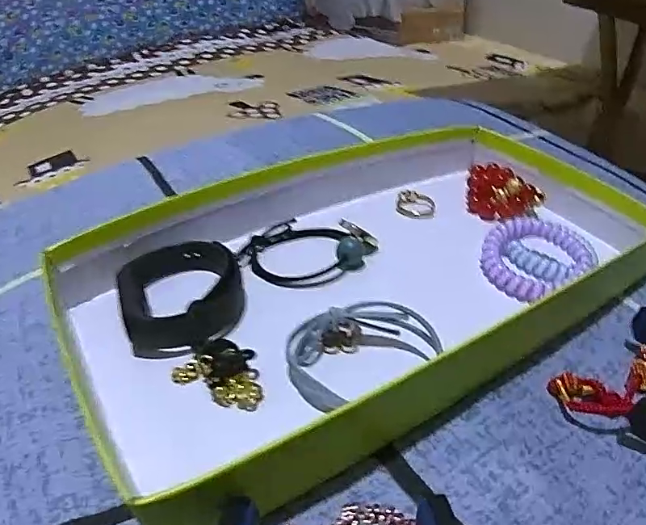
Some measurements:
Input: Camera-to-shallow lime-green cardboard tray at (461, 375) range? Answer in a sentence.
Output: The camera is 0.148 m from the shallow lime-green cardboard tray at (461, 375).
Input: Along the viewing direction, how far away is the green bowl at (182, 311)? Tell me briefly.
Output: I can't find the green bowl in this picture.
